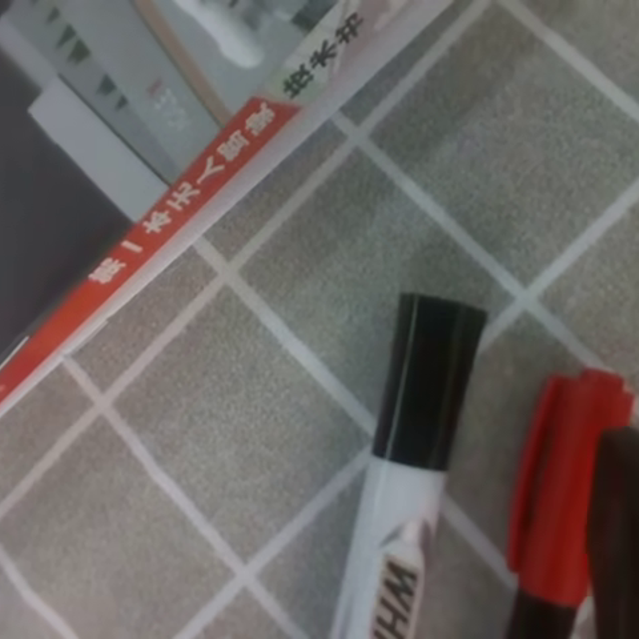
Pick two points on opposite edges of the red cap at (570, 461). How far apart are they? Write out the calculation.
True size ≈ 4.1 cm
Opposite edges: (537, 595), (593, 369)
Size in pixels = √((593 − 537)² + (595 − 369)²) = 233 px
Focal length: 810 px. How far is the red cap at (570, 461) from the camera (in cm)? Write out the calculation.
Depth = focal length × true size ÷ size in pixels = 810 × 4.1 ÷ 233 = 14.3 cm
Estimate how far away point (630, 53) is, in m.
0.151
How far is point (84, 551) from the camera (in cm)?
17.3
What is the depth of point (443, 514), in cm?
15.6
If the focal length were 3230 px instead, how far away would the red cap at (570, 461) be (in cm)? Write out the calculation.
Depth = focal length × true size ÷ size in pixels = 3230 × 4.1 ÷ 233 = 56.8 cm
